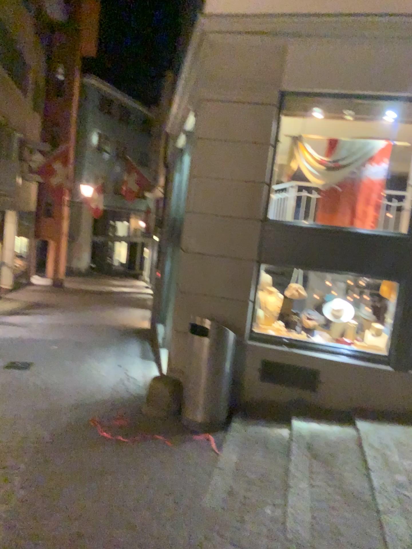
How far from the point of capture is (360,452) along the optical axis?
13.5ft

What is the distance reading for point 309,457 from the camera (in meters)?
4.03

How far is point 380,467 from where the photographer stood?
12.4 feet

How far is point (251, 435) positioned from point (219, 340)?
99cm

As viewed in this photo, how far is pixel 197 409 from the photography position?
4.74m

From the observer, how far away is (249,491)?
341cm

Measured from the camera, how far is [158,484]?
138 inches

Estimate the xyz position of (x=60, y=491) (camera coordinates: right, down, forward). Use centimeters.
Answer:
(-107, 164, 335)

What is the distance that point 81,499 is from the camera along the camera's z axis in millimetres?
3236

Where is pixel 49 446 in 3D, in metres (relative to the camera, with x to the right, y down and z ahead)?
(-1.41, 1.61, 4.12)

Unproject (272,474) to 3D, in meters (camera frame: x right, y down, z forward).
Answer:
(0.55, 1.68, 3.71)

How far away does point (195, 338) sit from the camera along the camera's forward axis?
487 centimetres

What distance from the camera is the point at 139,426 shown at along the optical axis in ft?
15.2

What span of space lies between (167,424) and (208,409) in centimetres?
45
